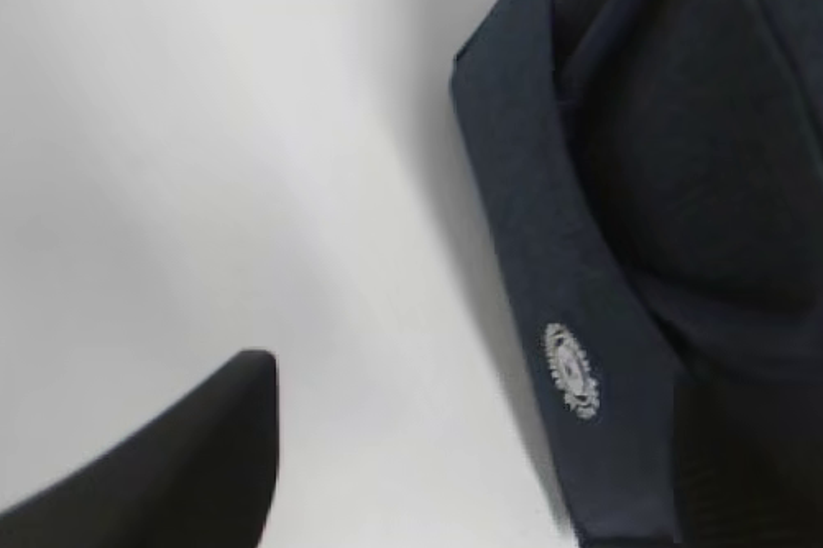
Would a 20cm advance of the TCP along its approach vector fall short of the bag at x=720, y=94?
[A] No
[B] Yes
[A] No

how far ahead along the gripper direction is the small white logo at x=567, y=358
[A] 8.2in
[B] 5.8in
[B] 5.8in

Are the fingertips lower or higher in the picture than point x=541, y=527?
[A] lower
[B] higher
[B] higher

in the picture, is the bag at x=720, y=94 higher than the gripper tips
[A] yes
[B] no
[A] yes

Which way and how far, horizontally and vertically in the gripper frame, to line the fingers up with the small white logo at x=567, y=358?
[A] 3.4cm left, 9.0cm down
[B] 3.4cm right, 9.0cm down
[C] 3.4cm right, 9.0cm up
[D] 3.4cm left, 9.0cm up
[B] 3.4cm right, 9.0cm down

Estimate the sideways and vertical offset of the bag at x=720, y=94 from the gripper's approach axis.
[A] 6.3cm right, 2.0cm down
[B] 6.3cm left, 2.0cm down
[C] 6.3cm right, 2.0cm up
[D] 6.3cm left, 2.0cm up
[C] 6.3cm right, 2.0cm up

